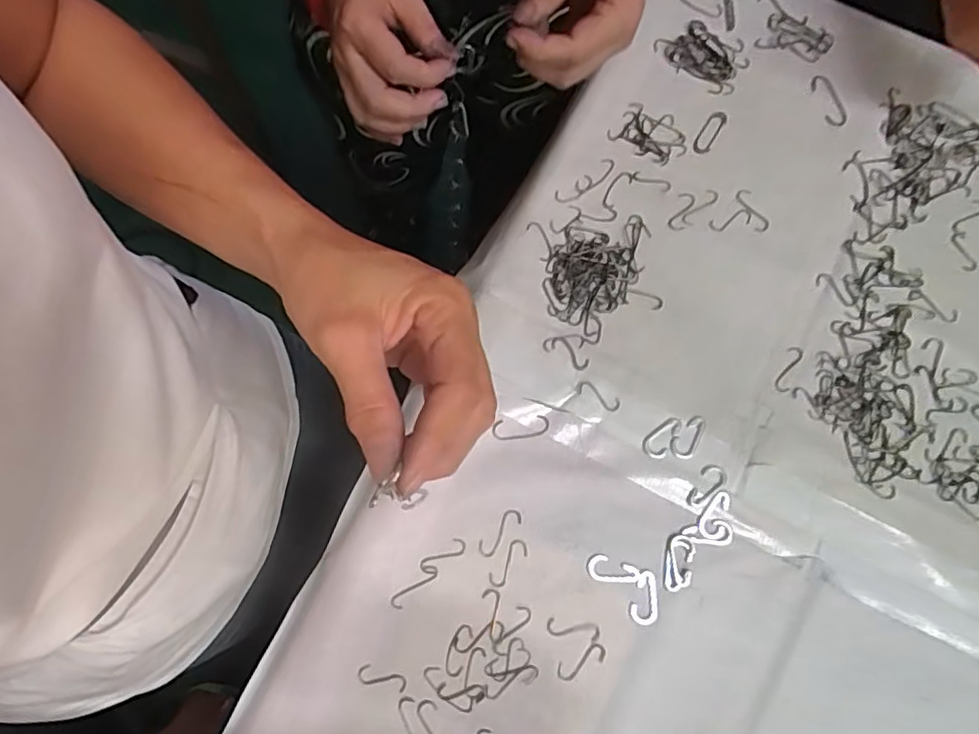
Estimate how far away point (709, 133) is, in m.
0.51
